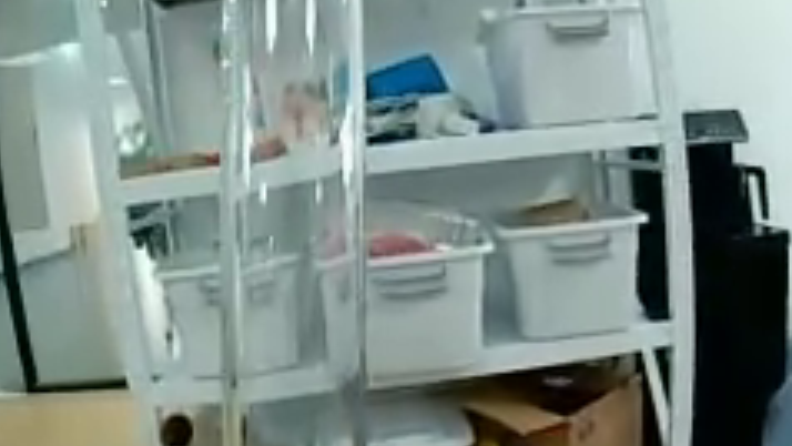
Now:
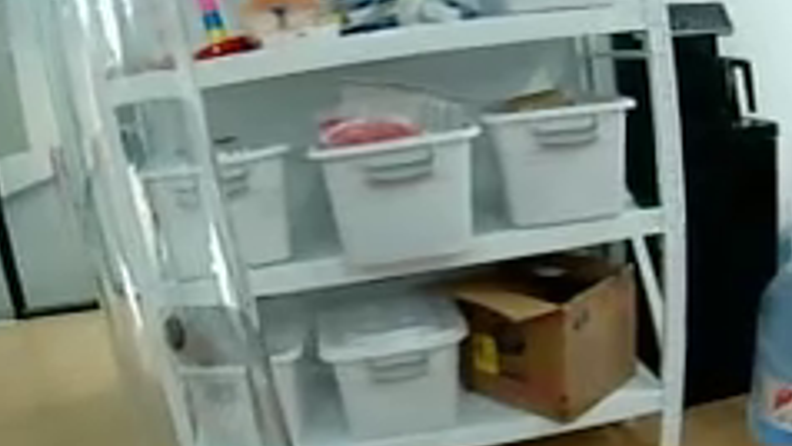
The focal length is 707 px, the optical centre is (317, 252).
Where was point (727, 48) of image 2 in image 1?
[741, 155]
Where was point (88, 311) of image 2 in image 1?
[102, 389]
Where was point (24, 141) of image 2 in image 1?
[44, 214]
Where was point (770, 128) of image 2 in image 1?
[782, 236]
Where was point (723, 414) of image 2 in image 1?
out of view
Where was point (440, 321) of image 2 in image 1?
[447, 429]
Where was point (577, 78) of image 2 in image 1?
[592, 185]
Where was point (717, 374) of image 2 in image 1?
out of view
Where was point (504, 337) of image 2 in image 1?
out of view
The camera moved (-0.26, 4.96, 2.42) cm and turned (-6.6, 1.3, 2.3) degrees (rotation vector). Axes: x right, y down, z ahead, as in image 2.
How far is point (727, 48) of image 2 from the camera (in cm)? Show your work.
Match in image 1: (741, 155)
Lens distortion: too large to triangulate
Depth by eye ≈ 166.4 cm
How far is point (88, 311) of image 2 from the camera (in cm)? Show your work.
Match in image 1: (102, 389)
Lens distortion: too large to triangulate
Depth by eye ≈ 336.2 cm
